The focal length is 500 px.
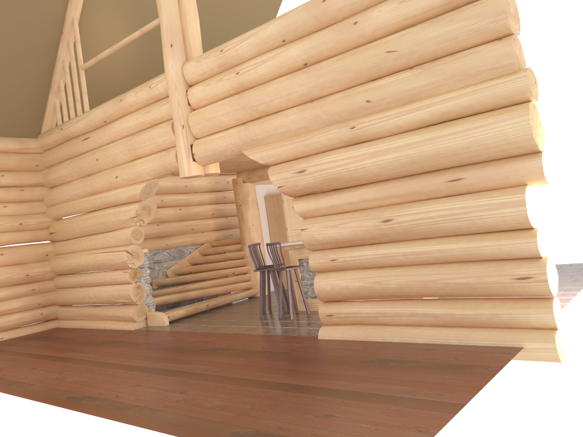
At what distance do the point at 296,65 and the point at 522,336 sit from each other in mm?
4404

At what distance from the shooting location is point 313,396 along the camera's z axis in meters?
4.52

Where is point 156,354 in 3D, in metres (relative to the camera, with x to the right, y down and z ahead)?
(-1.93, 1.94, 7.19)

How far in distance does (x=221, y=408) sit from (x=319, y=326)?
3.17 metres

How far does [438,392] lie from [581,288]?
15.7ft

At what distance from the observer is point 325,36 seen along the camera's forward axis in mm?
6528

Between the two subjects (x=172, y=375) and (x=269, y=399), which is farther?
(x=172, y=375)

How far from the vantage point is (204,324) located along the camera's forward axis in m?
9.23

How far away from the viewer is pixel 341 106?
6368 millimetres

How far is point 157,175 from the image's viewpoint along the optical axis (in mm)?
9041

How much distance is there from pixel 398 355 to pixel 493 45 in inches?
134

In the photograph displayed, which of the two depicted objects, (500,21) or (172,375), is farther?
(172,375)

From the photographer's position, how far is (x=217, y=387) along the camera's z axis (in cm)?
520

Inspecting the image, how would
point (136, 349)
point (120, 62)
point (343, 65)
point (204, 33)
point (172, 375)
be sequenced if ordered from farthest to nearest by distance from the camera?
point (204, 33)
point (120, 62)
point (136, 349)
point (343, 65)
point (172, 375)

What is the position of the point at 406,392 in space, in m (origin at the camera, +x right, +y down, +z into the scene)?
(0.98, 1.49, 4.30)

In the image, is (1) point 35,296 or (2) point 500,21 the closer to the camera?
(2) point 500,21

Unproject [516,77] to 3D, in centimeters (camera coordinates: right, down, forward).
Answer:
(227, -142, 510)

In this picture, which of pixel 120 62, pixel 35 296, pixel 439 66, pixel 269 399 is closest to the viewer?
pixel 269 399

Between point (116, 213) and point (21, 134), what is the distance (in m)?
3.53

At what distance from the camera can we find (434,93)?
568cm

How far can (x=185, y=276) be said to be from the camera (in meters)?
11.7

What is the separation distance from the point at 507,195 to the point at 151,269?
848cm

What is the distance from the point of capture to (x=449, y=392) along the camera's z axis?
418cm
